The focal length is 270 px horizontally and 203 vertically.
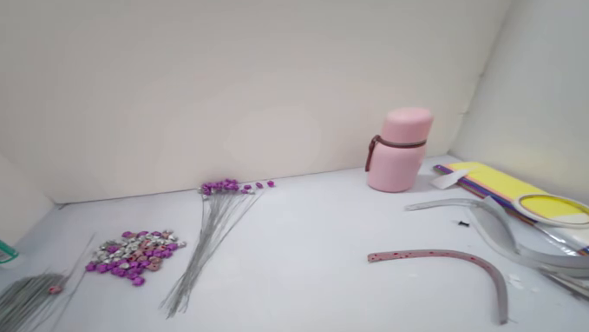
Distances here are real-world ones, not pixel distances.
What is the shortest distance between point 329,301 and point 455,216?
0.266m

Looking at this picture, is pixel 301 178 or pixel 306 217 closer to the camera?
pixel 306 217

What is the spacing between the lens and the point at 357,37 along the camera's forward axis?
63.9cm

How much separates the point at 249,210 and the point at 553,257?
0.403 meters

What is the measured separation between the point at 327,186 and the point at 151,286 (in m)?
0.363

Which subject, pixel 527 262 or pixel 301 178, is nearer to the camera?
pixel 527 262

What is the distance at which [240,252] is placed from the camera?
1.111ft

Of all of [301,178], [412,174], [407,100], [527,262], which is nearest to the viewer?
[527,262]

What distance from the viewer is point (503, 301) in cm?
26.1

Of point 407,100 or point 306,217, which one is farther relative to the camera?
point 407,100

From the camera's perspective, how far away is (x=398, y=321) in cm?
23.3

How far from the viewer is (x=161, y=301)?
0.254 m

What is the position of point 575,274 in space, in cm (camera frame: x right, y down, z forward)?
(30.9, 15.9, 29.4)

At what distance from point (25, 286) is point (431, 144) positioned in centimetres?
78.4

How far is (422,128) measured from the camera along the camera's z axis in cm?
43.6

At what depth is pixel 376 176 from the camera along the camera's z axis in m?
0.493

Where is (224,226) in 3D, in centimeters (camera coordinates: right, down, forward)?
(-10.8, 12.3, 39.3)

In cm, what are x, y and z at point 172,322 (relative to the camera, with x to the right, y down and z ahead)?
(-12.7, 21.2, 22.8)

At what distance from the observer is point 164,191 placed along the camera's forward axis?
20.11 inches

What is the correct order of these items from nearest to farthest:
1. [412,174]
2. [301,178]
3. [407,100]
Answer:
1. [412,174]
2. [301,178]
3. [407,100]

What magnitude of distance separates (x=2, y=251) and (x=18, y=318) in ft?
0.460

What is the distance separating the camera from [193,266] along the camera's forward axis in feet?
1.014

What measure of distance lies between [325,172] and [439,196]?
0.700ft
